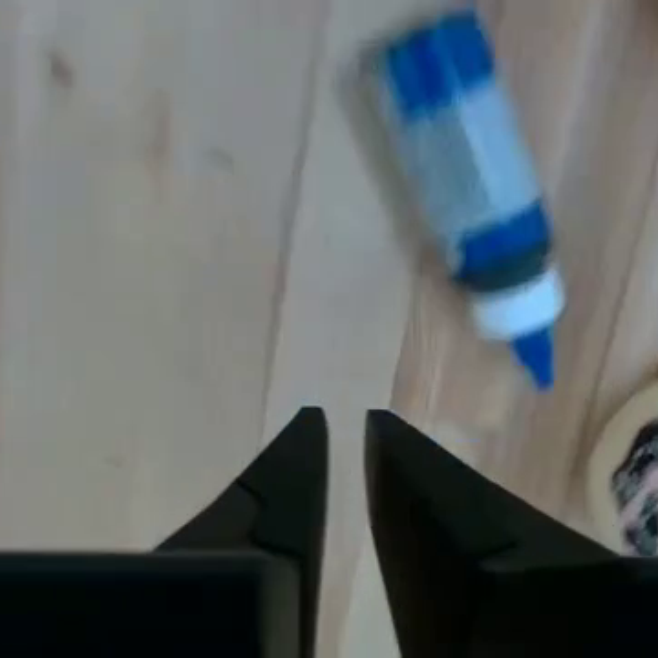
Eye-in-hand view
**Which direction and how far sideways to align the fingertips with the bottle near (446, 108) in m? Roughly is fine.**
right: 0.03 m

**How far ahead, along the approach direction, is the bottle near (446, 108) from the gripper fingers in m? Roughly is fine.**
0.08 m

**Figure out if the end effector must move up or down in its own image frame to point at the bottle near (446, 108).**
up

